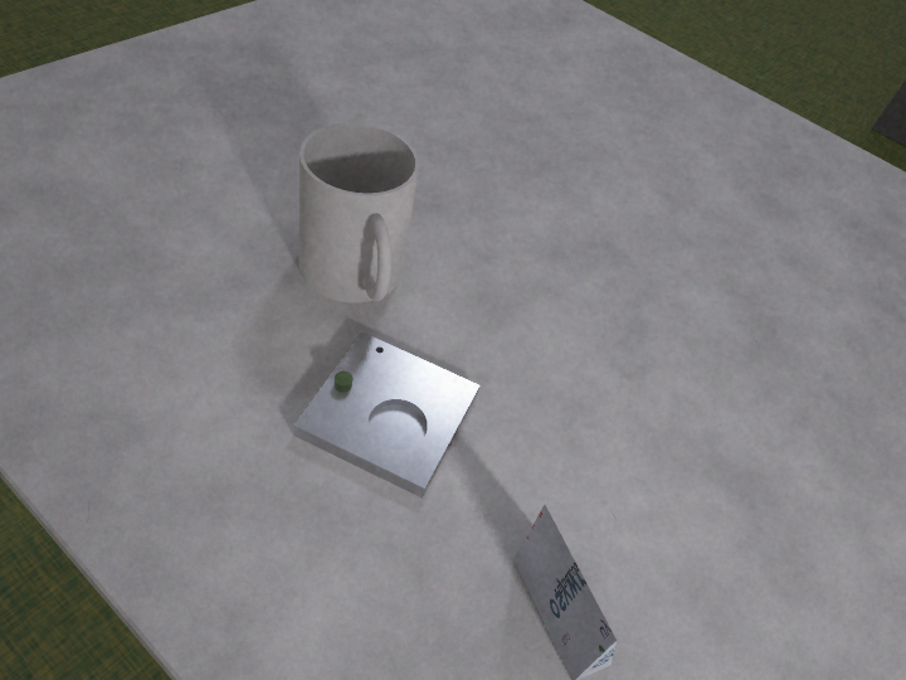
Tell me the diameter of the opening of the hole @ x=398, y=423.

42 millimeters

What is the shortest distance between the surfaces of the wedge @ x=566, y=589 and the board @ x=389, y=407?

73 millimeters

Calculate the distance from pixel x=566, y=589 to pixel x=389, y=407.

187 millimeters

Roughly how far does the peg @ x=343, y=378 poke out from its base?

8 millimeters

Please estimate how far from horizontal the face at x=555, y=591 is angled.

90 degrees

